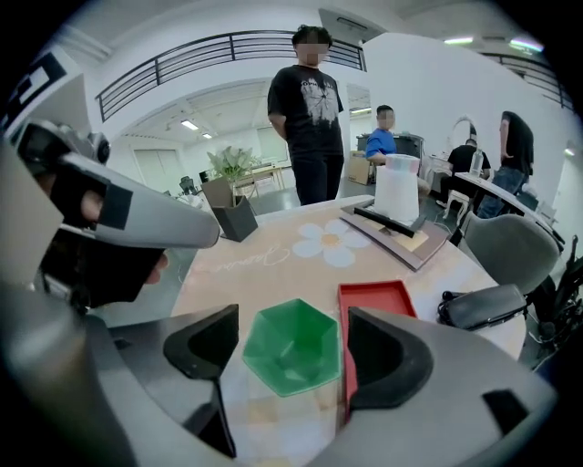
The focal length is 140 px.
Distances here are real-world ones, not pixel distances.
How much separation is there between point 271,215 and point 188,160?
596.1cm

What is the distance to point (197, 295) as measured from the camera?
8.35 inches

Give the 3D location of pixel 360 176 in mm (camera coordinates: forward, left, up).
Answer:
(2471, -1365, 1219)

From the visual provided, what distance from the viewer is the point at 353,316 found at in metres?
0.071

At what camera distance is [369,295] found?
17.4cm

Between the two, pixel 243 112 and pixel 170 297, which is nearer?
pixel 170 297

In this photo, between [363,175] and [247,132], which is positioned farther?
[247,132]

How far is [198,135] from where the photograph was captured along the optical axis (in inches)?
137.61

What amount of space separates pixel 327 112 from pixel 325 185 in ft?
1.387

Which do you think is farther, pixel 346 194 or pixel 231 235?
pixel 346 194

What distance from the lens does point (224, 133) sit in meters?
3.979

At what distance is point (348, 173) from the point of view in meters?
2.709

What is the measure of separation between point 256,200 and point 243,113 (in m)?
2.812

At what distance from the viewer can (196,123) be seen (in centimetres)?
278.0

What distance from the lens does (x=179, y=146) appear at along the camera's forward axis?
11.913 feet

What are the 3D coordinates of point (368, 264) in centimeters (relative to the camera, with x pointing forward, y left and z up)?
(22.7, -13.7, -4.8)

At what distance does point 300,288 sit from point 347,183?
289.8cm

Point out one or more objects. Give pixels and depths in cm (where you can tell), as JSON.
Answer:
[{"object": "canister", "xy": [396, 188], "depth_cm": 22.9}, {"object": "worktop", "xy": [263, 268], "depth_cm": 25.3}, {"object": "flat tray", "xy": [376, 306]}, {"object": "board", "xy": [400, 238], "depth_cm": 22.5}]
